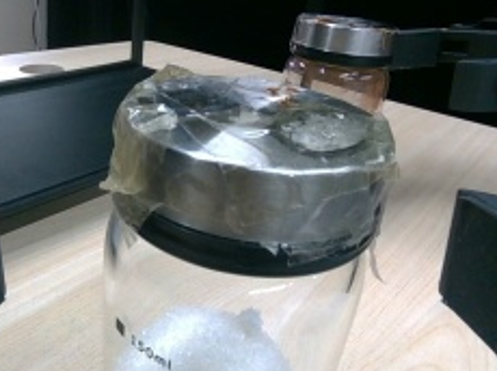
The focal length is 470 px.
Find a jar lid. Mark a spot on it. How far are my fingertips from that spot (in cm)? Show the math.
Where the fingertips would meet: pixel (223, 204), depth ≈ 11.4 cm
Jar lid: pixel (338, 37), depth ≈ 25.1 cm
Forward = object depth − fingertip depth = 25.1 − 11.4 = 13.7 cm
Right of the fingertips ≈ 7.3 cm
Down from the fingertips ≈ -8.0 cm
Distance = √(forward² + right² + down²) = √(13.7² + 7.3² + (-8.0)²) = 17.5 cm
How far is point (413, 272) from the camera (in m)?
0.232
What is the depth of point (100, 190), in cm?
28.2
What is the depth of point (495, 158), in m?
0.385
